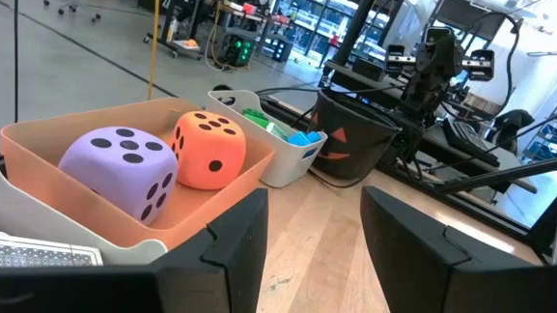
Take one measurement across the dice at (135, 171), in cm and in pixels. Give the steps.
True size: about 9.8 cm
Endpoints: (81, 135), (169, 193)
Size in the image = sqrt((169 - 81)^2 + (193 - 135)^2) = 105 px
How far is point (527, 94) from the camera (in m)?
4.348
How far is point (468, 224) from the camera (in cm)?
65.4
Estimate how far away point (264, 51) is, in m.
5.290
